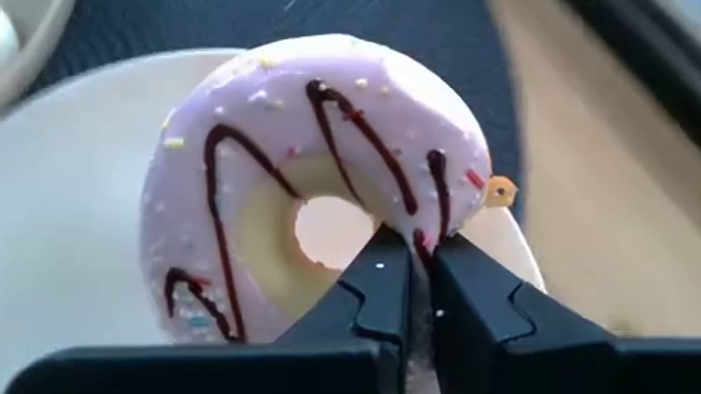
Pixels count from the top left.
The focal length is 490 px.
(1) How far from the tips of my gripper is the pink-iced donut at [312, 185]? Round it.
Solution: ~1 in
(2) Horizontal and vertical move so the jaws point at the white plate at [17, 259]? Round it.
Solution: 5 in left, then 1 in down
